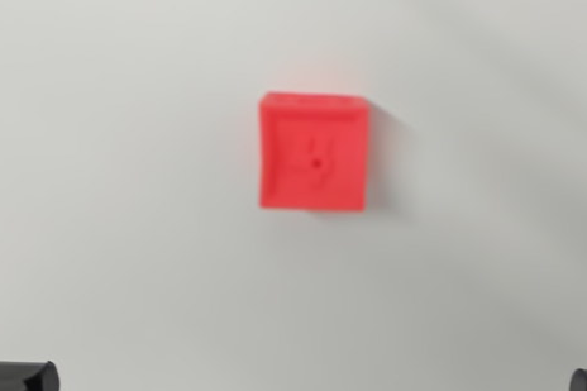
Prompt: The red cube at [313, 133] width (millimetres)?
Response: 52 mm

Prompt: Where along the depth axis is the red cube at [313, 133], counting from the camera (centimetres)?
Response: 31.5 cm

